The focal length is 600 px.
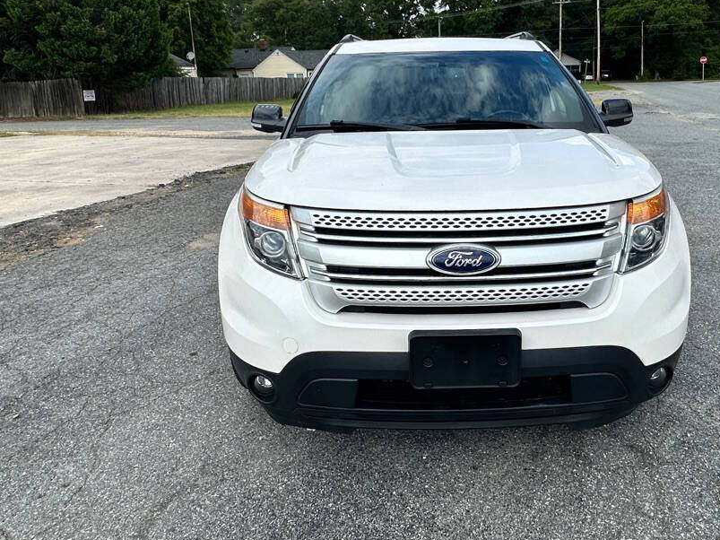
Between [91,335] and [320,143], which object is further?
[91,335]

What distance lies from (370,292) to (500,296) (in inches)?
17.5

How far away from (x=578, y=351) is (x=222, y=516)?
1.38 metres

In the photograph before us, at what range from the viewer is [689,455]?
2.35m

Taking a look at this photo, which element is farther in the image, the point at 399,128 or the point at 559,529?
the point at 399,128

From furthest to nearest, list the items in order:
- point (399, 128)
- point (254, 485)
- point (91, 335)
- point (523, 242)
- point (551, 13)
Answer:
point (551, 13) → point (91, 335) → point (399, 128) → point (254, 485) → point (523, 242)

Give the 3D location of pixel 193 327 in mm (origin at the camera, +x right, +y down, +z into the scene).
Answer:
(-1014, 340, 3909)

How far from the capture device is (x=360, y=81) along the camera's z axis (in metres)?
3.44

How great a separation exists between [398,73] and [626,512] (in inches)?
99.1

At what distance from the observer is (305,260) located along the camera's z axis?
214cm

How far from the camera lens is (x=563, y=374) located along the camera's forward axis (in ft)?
6.54

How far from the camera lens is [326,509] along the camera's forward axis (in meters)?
2.29

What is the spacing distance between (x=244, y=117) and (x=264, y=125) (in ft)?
74.1

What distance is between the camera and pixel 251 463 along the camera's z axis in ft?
8.47

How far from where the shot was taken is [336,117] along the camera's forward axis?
3.22 meters

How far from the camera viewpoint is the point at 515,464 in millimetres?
2417

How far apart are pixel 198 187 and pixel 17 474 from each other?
6.51 m

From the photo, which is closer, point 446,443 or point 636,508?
point 636,508

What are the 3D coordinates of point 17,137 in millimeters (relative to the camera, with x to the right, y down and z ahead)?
(-10210, -4076, 18986)

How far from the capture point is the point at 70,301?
4.58 meters

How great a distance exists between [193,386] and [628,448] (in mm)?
2096

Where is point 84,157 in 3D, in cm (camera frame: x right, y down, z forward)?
(-584, -247, 1340)

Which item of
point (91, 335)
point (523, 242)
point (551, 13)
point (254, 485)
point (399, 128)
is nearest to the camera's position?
point (523, 242)
